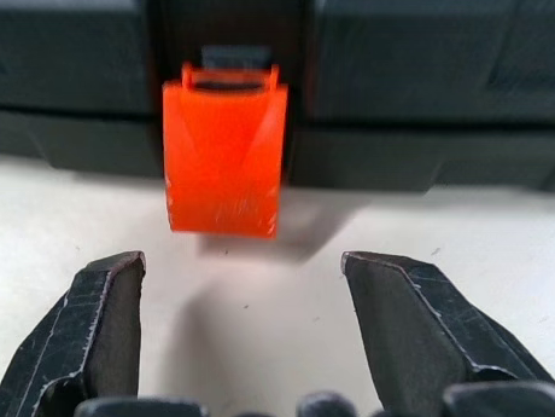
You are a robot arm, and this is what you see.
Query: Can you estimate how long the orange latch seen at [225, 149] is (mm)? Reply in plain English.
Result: It's about 35 mm long.
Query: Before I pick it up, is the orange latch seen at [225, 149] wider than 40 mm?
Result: no
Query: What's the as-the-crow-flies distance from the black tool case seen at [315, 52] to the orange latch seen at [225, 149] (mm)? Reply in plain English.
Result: 26 mm
